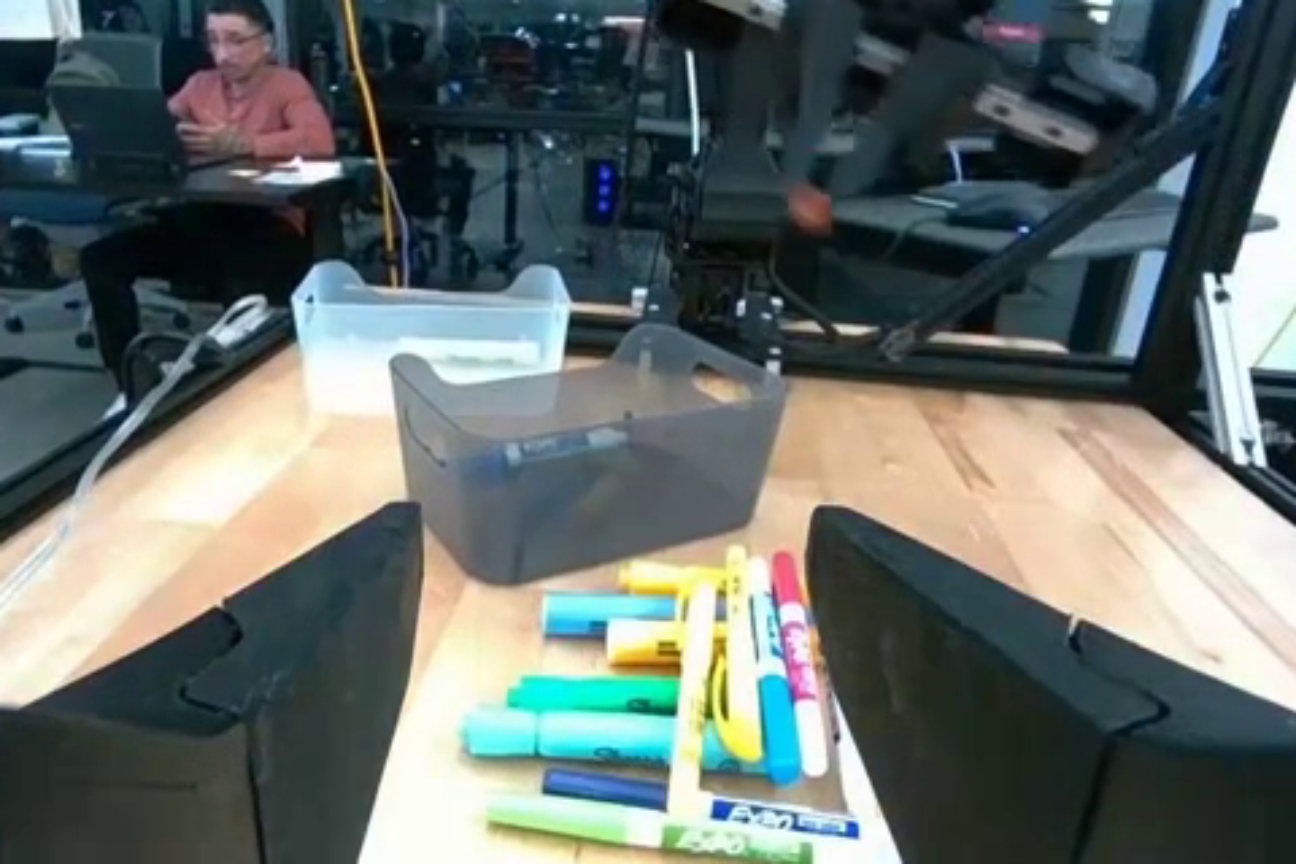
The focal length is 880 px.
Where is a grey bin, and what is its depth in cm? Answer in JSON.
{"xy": [562, 487], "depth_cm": 41.6}
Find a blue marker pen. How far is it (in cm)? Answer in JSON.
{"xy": [773, 665], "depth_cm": 33.5}
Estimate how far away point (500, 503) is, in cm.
40.8
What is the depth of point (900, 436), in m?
0.634
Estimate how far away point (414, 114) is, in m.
3.349
